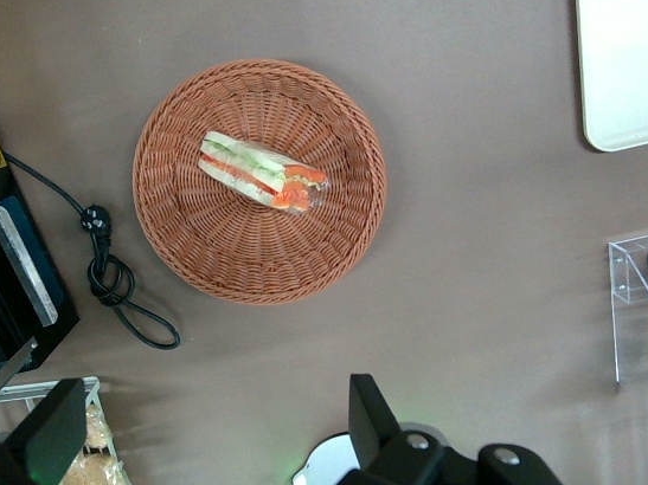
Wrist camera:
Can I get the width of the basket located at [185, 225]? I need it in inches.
11.6

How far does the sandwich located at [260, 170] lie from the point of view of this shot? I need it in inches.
18.8

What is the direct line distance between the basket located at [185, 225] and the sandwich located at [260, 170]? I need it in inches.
6.3

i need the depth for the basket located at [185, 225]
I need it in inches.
23.1

